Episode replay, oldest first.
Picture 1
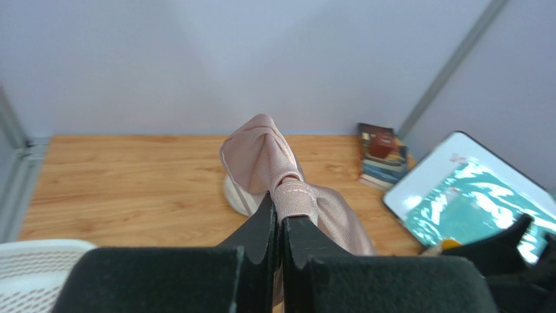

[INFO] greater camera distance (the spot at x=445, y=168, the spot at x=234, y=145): The spot at x=445, y=168.
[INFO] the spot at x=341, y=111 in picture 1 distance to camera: 0.94 m.
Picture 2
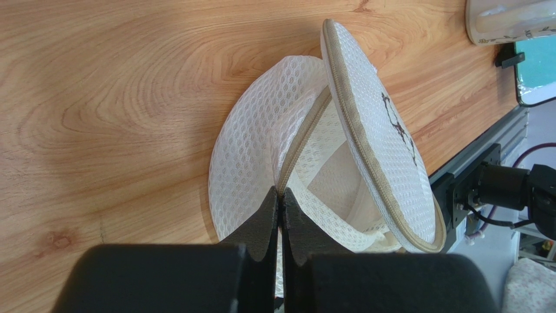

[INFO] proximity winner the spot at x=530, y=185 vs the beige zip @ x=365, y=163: The beige zip @ x=365, y=163.
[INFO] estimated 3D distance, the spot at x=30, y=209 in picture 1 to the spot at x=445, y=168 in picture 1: 0.98 m.
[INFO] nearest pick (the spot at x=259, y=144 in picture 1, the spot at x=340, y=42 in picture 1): The spot at x=259, y=144 in picture 1.
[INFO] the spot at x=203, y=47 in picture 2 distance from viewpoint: 0.16 m.
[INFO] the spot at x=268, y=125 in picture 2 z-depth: 0.15 m.
